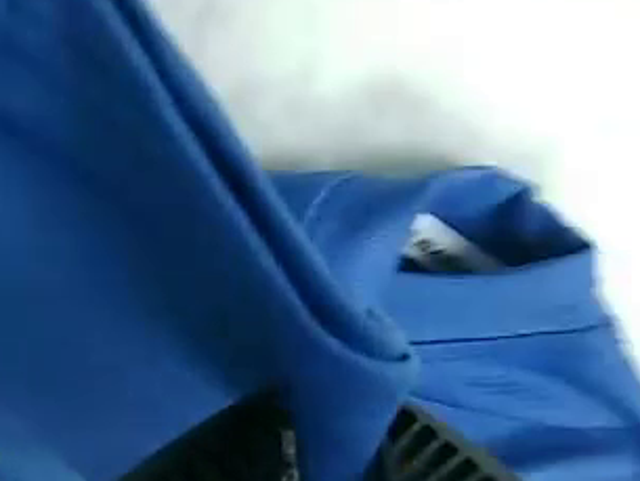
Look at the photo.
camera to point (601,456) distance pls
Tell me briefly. Point (601,456) appears at a camera distance of 7.0 inches.
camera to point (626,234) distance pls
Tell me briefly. Point (626,234) appears at a camera distance of 7.3 inches.
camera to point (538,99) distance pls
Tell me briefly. Point (538,99) appears at a camera distance of 7.1 inches.
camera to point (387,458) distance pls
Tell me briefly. Point (387,458) appears at a camera distance of 4.5 inches.
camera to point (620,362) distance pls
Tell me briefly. Point (620,362) appears at a camera distance of 6.8 inches.
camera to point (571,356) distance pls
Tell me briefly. Point (571,356) appears at a camera distance of 6.8 inches.
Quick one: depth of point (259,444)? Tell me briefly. The camera's distance to point (259,444) comes out to 4.7 inches.
